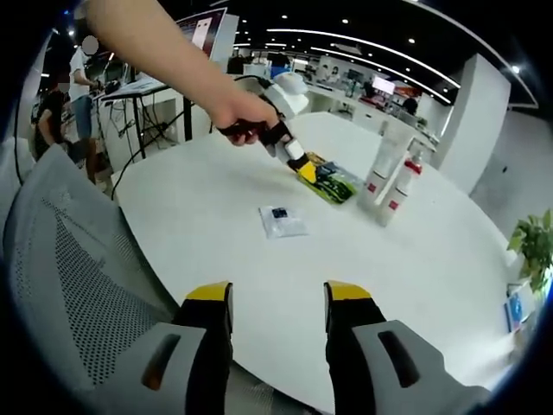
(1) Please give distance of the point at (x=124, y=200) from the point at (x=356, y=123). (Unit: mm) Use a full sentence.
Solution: A straight line from the point at (x=124, y=200) to the point at (x=356, y=123) would be 2421 mm long.
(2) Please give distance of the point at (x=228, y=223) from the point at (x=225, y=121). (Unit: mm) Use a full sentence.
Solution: A straight line from the point at (x=228, y=223) to the point at (x=225, y=121) would be 149 mm long.
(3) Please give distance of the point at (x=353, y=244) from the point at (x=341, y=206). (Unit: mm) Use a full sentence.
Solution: A straight line from the point at (x=353, y=244) to the point at (x=341, y=206) would be 90 mm long.
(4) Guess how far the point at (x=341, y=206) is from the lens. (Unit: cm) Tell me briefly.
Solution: The depth of the point at (x=341, y=206) is 34.1 cm.
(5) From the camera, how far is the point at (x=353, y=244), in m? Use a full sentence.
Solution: In camera coordinates, the point at (x=353, y=244) has a depth of 0.274 m.
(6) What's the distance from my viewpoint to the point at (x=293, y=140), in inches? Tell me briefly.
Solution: The depth of the point at (x=293, y=140) is 10.7 in.
